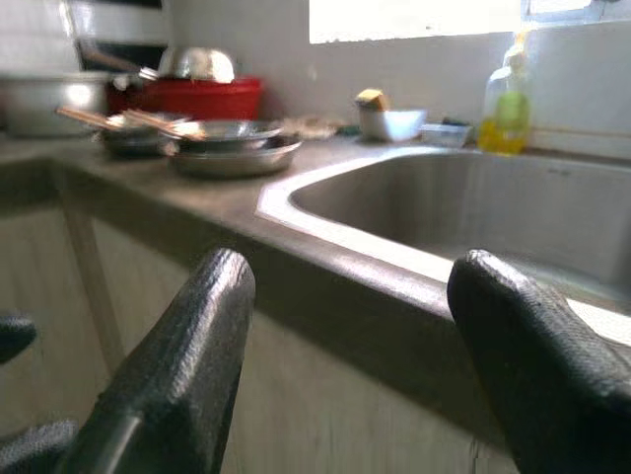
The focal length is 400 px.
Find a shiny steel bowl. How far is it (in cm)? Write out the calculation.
Location: (182, 63)
Edge pixels: (161, 59), (234, 67)
Size in pixels = √((234 - 161)² + (67 - 59)²) = 73 px
Real size ≈ 16.2 cm
Distance from the camera = focal length × real size / size in pixels = 400 × 16.2 / 73 = 88.8 cm
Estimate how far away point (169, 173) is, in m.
0.52
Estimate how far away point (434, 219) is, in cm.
67.0
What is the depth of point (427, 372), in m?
0.23
